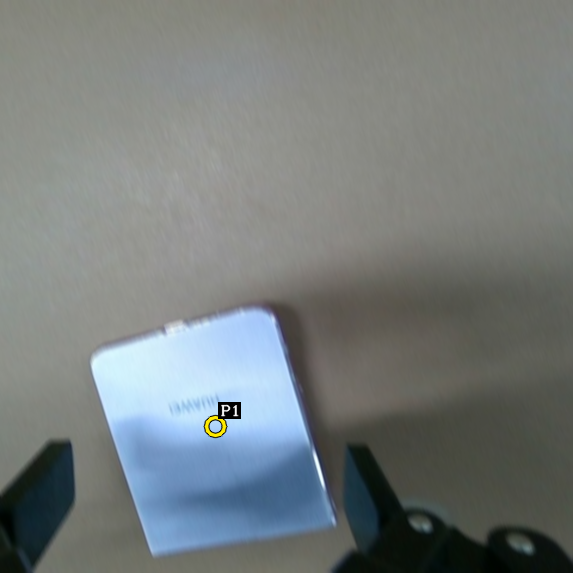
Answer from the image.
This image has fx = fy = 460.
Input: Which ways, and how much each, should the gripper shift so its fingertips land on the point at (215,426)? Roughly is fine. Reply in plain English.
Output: Head 0mm to the right, 7mm up and 9mm forward.
